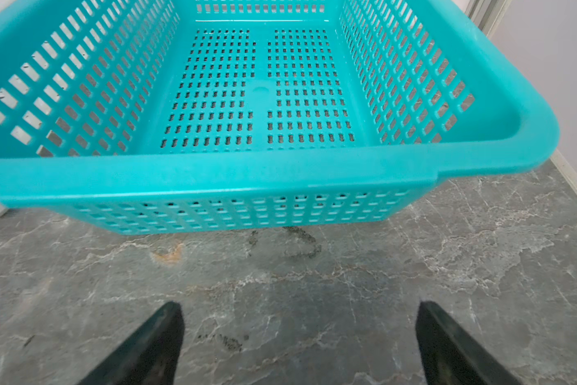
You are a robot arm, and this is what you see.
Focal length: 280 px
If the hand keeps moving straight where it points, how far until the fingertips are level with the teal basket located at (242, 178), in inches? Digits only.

0.6

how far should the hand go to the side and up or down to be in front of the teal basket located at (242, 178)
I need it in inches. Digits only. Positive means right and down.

(-0.7, -1.7)

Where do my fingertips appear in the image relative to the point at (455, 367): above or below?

above

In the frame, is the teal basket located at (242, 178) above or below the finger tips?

above

